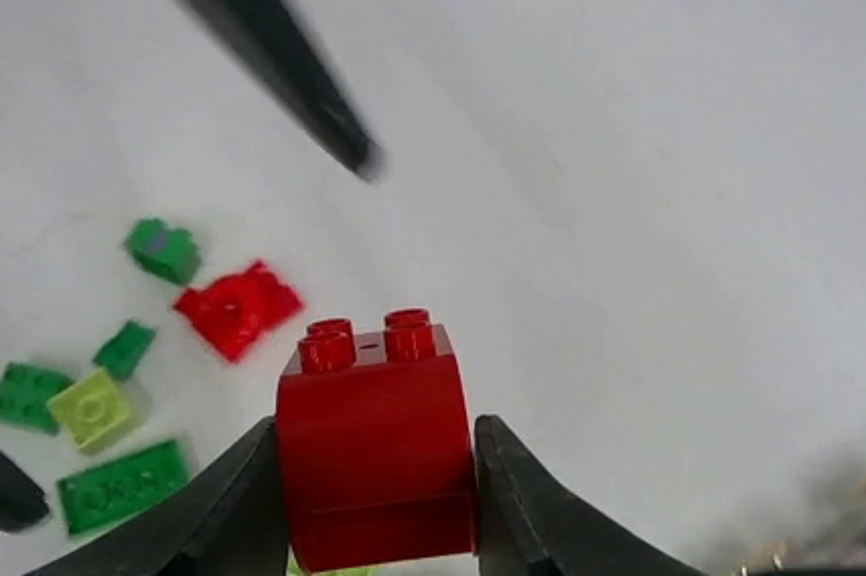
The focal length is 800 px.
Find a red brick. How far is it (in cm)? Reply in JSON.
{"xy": [370, 426], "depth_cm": 13.2}
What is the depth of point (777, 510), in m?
0.413
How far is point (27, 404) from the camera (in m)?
0.406
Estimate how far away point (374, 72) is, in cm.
50.5
